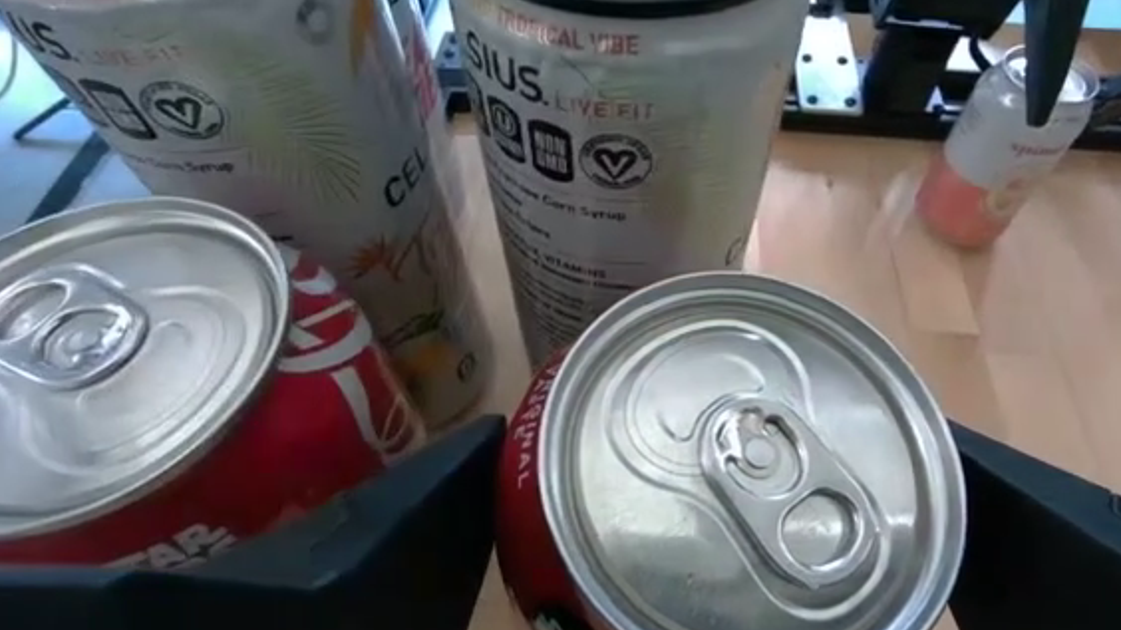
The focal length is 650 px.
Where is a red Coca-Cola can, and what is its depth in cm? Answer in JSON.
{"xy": [201, 404], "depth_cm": 8.2}
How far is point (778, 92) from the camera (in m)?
0.10
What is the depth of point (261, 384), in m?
0.09
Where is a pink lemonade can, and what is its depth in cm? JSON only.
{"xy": [1000, 154], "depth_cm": 39.0}
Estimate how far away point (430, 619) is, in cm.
7.7
